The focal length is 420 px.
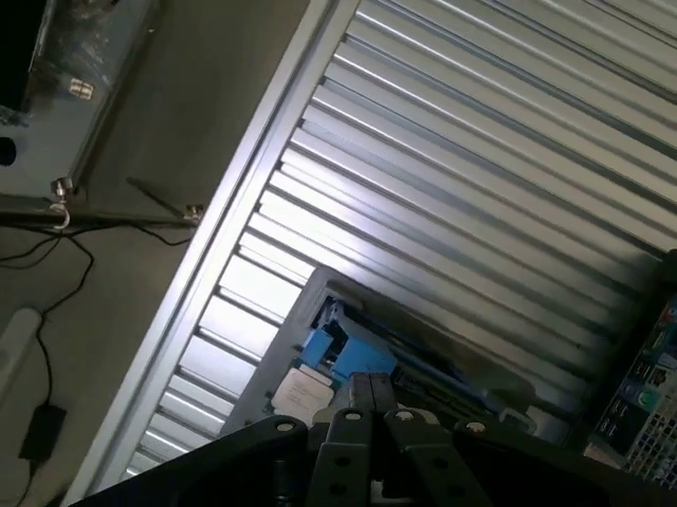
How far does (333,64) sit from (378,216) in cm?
13.2

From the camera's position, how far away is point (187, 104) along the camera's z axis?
115.1 cm

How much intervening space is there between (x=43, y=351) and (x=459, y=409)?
54.92 inches

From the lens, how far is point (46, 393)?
4.026ft

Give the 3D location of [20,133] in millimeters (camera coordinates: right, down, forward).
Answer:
(-771, -303, 999)

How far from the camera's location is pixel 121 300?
1.205 metres

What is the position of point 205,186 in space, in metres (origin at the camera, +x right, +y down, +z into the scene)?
(-0.369, -0.201, 1.161)

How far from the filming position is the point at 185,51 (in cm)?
114.4

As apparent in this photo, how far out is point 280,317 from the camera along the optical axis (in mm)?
356

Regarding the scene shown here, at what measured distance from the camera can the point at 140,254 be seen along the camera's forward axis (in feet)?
3.920

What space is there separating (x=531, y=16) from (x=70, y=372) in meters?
1.407

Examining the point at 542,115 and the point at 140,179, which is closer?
the point at 542,115

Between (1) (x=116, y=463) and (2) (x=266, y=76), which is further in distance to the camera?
(2) (x=266, y=76)

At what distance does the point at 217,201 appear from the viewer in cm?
35.3

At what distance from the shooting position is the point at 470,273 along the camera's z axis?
350mm

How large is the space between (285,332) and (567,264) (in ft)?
0.803

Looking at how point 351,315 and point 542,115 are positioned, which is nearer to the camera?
point 351,315

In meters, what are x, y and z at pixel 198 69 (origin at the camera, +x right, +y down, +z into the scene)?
(-0.387, -0.525, 1.145)

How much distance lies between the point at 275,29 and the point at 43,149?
0.670 m

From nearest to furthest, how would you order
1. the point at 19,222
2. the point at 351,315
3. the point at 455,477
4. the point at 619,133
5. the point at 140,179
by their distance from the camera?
the point at 455,477 < the point at 351,315 < the point at 619,133 < the point at 19,222 < the point at 140,179

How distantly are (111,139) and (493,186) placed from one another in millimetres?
1156

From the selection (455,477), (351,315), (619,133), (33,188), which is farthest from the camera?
(33,188)

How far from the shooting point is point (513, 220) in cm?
34.7
